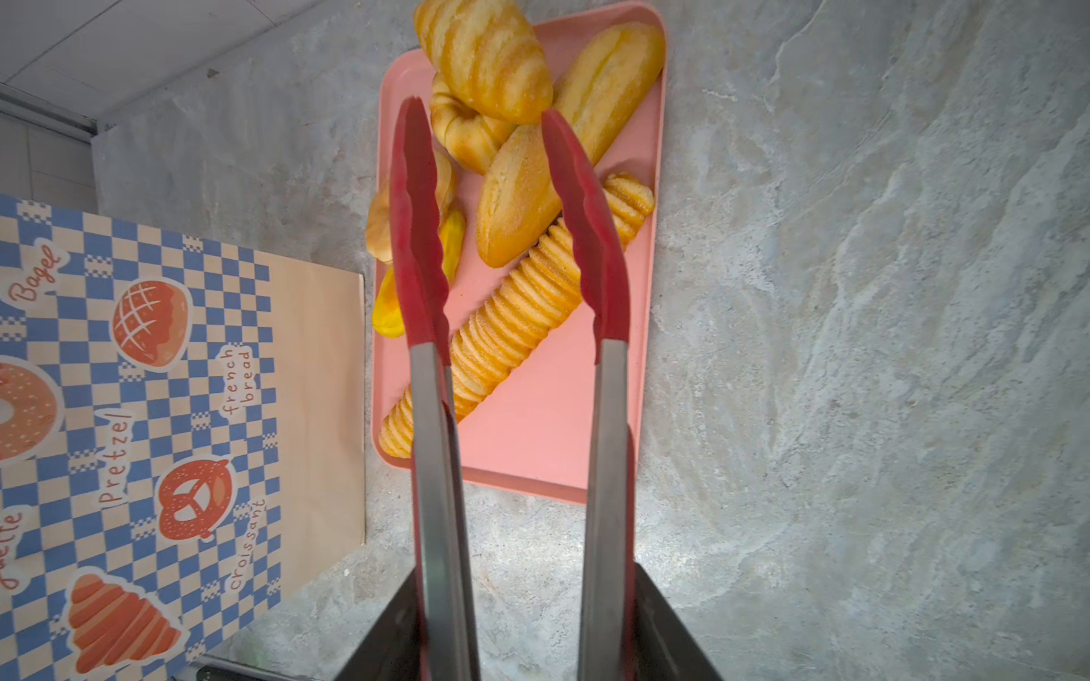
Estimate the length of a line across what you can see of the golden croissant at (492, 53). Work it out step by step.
Real size ~ 6.8 cm
Opposite edges: (446, 82), (533, 29)
Apparent size = sqrt((533 - 446)**2 + (82 - 29)**2) = 102 px
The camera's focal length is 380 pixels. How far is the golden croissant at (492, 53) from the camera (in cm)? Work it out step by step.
Depth = focal length * real size / apparent size = 380 * 6.8 / 102 = 25.3 cm
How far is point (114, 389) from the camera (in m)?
0.232
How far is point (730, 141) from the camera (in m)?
0.291
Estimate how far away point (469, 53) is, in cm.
25.6
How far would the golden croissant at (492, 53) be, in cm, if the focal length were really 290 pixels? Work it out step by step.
Depth = focal length * real size / apparent size = 290 * 6.8 / 102 = 19.3 cm
